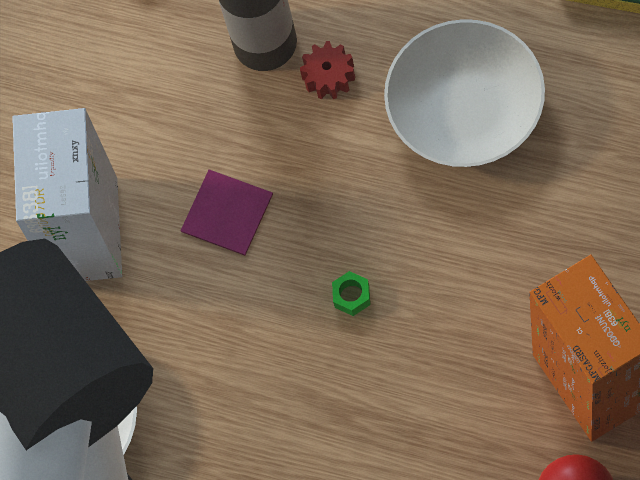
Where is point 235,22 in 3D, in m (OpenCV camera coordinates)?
(-0.075, -0.194, 2.260)

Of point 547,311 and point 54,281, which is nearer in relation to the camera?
point 54,281

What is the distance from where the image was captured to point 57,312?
5.418 ft

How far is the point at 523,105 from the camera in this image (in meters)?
2.299

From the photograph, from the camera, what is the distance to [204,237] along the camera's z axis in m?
2.294

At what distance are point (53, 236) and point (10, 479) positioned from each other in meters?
0.560

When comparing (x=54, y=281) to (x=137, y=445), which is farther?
(x=137, y=445)

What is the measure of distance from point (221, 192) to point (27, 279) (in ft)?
2.164

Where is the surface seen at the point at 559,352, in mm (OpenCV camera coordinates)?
(198, 93, 2097)

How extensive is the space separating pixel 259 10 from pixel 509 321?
0.352 m

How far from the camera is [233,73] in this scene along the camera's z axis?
235.3 cm

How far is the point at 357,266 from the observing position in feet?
7.464

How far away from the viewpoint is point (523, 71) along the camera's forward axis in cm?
230.4

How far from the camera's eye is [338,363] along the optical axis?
2.245m

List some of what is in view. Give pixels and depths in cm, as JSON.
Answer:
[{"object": "nut", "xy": [347, 282], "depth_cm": 225.9}, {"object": "box", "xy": [68, 190], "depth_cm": 214.9}]

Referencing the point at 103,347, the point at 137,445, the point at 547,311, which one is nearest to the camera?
the point at 103,347

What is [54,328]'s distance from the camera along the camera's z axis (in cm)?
164.3

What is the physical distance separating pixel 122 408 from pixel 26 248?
12.7 centimetres
